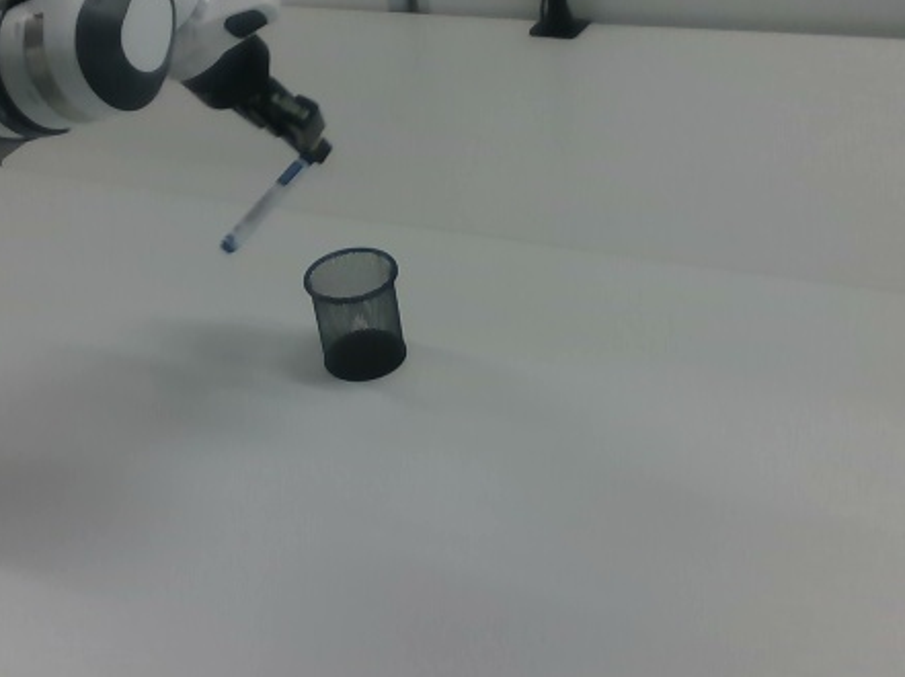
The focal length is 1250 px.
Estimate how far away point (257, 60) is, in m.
1.030
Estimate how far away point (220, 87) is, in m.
1.023
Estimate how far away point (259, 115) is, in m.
1.073
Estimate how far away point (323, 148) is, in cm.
113.7
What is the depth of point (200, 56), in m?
0.984
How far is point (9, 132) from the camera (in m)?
0.934
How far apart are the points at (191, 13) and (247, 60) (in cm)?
7.6
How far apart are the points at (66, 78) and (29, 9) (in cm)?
6.6
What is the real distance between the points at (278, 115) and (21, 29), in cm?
25.4
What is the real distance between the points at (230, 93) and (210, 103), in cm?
2.4
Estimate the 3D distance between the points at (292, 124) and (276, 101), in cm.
2.4
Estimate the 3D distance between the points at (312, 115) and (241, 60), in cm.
8.2
